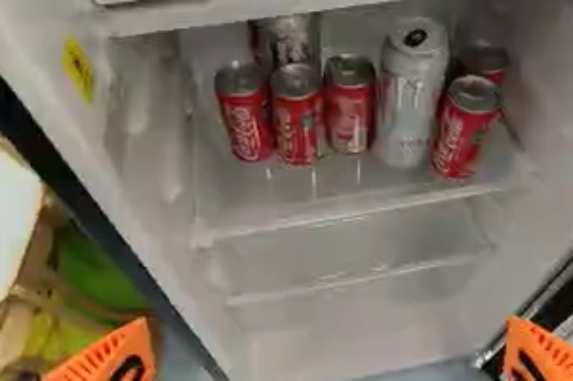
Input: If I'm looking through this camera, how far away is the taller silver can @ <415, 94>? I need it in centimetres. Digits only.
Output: 44.0
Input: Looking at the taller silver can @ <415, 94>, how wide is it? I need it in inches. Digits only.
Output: 2.5
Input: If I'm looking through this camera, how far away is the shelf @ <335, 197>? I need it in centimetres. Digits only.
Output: 49.2
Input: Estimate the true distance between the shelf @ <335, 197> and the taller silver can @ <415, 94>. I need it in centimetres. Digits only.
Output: 13.3
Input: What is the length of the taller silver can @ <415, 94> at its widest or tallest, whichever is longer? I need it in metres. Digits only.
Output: 0.158
